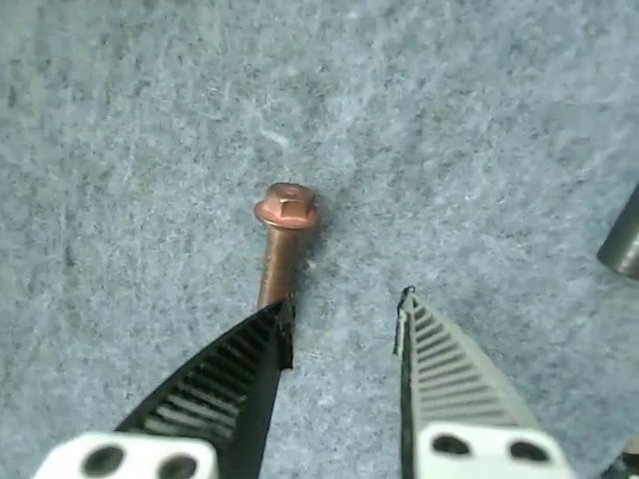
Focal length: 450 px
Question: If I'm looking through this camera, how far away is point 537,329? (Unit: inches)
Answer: 6.1 inches

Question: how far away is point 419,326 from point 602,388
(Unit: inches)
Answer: 3.6 inches

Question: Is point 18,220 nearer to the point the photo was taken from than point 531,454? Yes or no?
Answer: no

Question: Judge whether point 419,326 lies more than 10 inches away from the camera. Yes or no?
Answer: no

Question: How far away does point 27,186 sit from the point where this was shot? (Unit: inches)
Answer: 6.4 inches

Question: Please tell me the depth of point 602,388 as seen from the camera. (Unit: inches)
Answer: 6.2 inches

